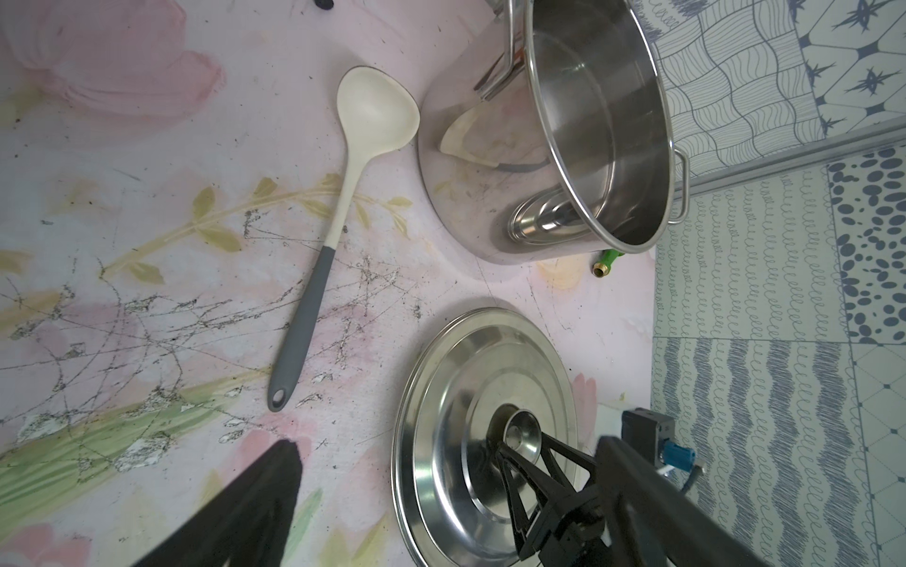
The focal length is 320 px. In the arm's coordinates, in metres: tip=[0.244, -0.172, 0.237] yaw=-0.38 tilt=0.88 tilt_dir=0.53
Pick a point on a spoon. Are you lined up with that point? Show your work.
Spoon: at (333, 235)
Spot straight below the gripper: (295, 382)
Offset right in the picture ≈ 0.020 m
Offset up in the picture ≈ 0.119 m
Picture right, in the arm's axes = (cos(yaw), sin(yaw)) = (cos(-0.38), sin(-0.38)) = (0.929, -0.371)
Picture up, in the arm's axes = (-sin(yaw), cos(yaw)) = (0.371, 0.929)
Move = offset right * picture right + offset up * picture up = 0.020 * (0.929, -0.371) + 0.119 * (0.371, 0.929) = (0.063, 0.103) m
Target = tip + move = (0.244, -0.172) + (0.063, 0.103) = (0.307, -0.069) m
Distance to move = sqrt(0.063^2 + 0.103^2) = 0.121 m
Lined up (within 0.02 m)? 0.121 >= 0.02, so no
